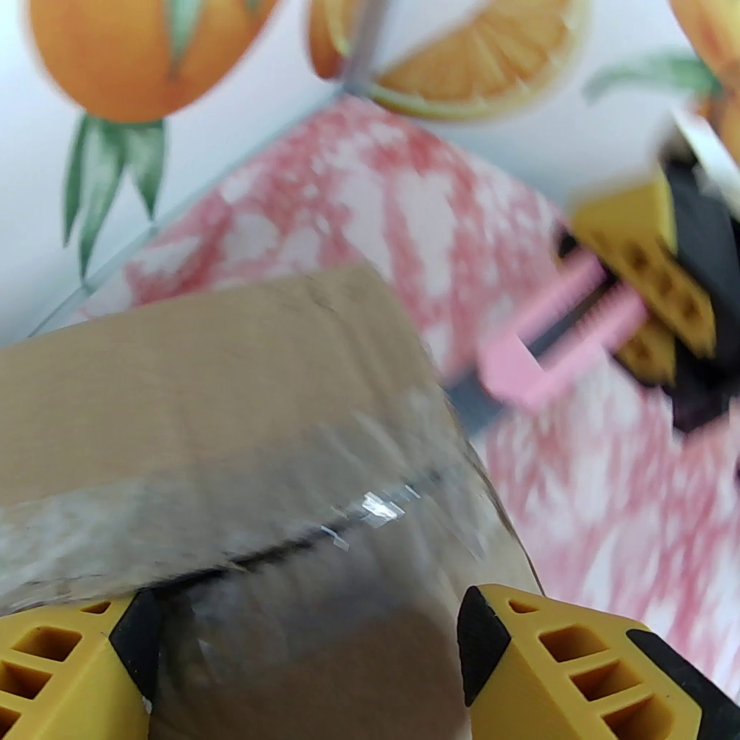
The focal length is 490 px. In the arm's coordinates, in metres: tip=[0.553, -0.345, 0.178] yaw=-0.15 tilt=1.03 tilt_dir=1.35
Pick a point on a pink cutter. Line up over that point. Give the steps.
Pink cutter: pixel (525, 381)
Where the gripper would land: (273, 604)
Offset right in the image ~ 0.063 m
Offset up in the image ~ 0.050 m
Image right, in the arm's axes = (cos(yaw), sin(yaw)) = (cos(-0.15), sin(-0.15)) = (0.989, -0.149)
Image up, in the arm's axes = (-sin(yaw), cos(yaw)) = (0.149, 0.989)
Move = offset right * image right + offset up * image up = 0.063 * (0.989, -0.149) + 0.050 * (0.149, 0.989) = (0.070, 0.040) m
New position = tip + move = (0.553, -0.345) + (0.070, 0.040) = (0.623, -0.305) m
Distance to move = sqrt(0.070**2 + 0.040**2) = 0.081 m
Lined up to begin with (within 0.02 m)? 0.081 >= 0.02, so no
